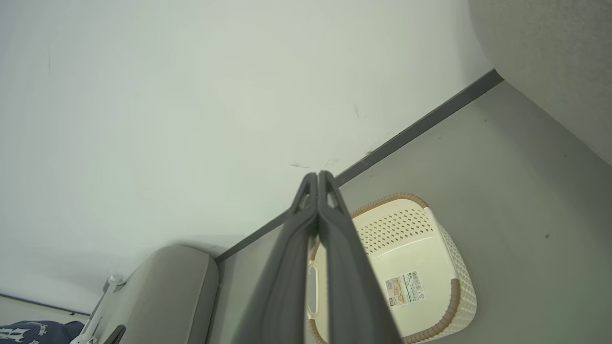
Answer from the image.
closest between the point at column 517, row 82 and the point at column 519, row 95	the point at column 517, row 82
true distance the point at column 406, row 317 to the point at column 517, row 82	45.2 cm
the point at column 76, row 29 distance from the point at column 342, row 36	53.7 cm
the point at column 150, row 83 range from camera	53.3 cm
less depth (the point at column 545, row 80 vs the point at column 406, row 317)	the point at column 545, row 80
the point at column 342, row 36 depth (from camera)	46.0 cm
